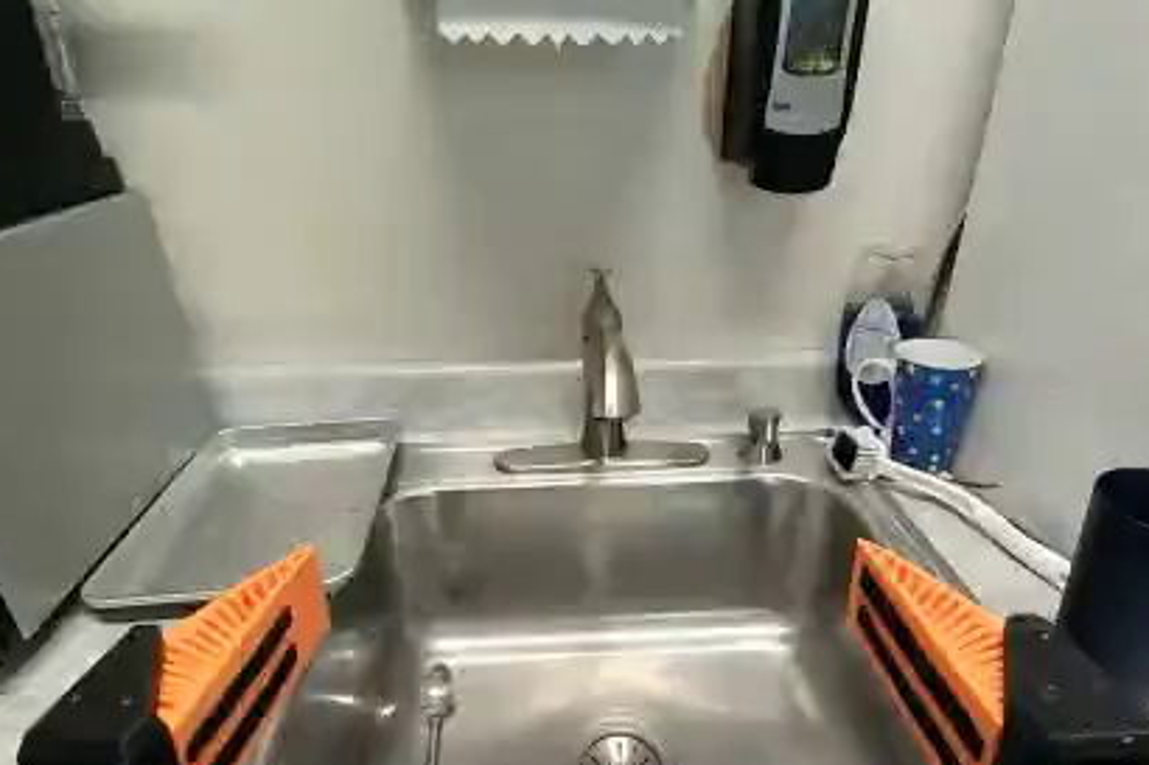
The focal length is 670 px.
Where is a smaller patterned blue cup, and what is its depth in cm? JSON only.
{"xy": [931, 374], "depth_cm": 72.1}
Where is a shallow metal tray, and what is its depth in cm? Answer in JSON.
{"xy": [264, 491], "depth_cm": 76.3}
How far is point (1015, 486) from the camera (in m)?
0.69
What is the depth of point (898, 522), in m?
0.70
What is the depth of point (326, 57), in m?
0.71
